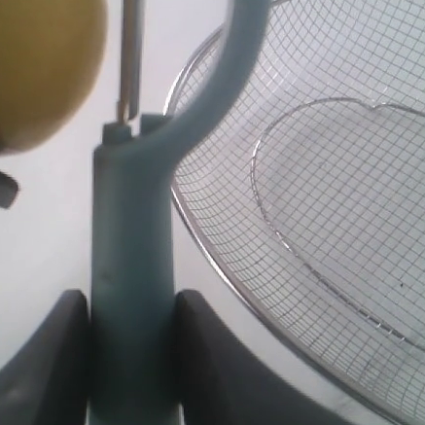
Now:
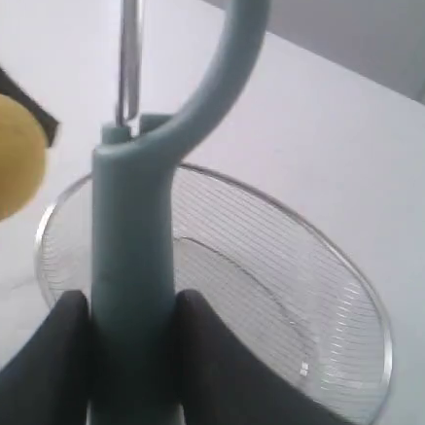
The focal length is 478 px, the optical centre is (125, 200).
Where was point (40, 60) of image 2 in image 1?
out of view
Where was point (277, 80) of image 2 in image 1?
out of view
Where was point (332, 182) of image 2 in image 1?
out of view
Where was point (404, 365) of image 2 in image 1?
out of view
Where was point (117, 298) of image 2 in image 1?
moved
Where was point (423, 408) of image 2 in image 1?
out of view
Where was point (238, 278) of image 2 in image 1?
out of view
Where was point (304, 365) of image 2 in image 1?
out of view
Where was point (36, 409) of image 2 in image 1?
on the gripper
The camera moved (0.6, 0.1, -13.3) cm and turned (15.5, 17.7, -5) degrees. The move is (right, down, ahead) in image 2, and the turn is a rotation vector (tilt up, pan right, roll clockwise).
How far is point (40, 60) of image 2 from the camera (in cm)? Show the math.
In image 1: out of view, so can't triangulate
Depth ≈ 67.6 cm
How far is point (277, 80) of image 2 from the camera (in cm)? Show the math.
In image 1: out of view, so can't triangulate
Depth ≈ 64.0 cm
